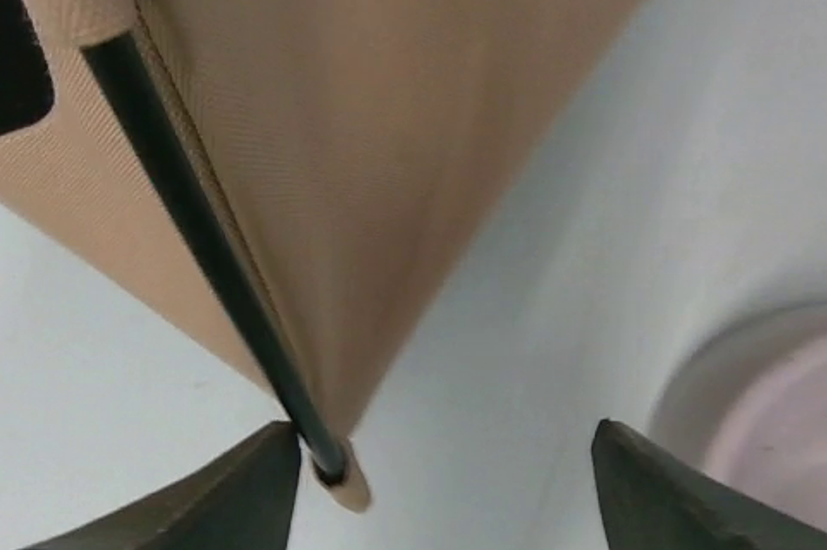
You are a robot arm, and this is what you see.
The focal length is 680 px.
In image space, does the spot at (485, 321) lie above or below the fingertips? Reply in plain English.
The spot at (485, 321) appears above the fingertips in the picture.

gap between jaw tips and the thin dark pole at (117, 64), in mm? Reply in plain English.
From the fingertips, the distance to the thin dark pole at (117, 64) comes to 93 millimeters.

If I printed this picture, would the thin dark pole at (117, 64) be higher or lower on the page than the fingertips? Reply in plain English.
In the picture, the thin dark pole at (117, 64) appears higher than the fingertips.

